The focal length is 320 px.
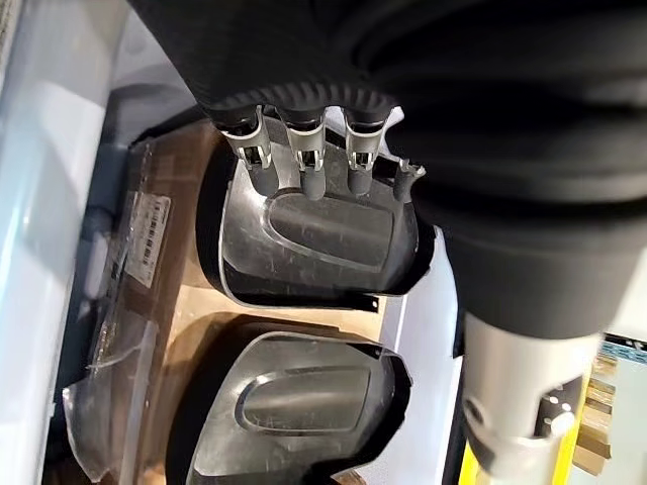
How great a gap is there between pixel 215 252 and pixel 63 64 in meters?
0.11

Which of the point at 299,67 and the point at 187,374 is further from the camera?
the point at 187,374

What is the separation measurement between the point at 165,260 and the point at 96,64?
149 mm

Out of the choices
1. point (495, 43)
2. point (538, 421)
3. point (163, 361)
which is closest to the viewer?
point (495, 43)

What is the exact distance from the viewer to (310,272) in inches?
10.77

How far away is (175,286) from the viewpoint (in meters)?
0.21

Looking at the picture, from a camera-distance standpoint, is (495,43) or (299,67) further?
(299,67)

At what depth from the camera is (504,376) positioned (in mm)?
64

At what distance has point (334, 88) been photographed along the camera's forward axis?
76 mm

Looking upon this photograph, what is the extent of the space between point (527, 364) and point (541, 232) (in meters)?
0.03

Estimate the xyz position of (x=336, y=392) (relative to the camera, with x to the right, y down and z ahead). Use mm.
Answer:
(5, 126, 301)

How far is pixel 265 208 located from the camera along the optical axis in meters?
0.24

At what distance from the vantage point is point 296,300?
25.9 cm

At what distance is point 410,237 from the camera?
38.2 cm

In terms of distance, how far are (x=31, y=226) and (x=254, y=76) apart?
3.09 inches

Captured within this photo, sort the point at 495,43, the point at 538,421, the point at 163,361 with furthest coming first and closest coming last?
the point at 163,361, the point at 538,421, the point at 495,43

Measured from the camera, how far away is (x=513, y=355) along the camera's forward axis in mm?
61

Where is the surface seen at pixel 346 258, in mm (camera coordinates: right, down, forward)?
(15, -2, 306)

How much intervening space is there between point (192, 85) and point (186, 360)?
7.24 inches

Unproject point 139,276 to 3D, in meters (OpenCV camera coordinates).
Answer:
(-0.153, 0.013, 0.253)

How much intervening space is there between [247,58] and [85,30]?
0.219ft

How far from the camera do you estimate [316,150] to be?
15.8cm

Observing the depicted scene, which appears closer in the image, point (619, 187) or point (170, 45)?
point (619, 187)
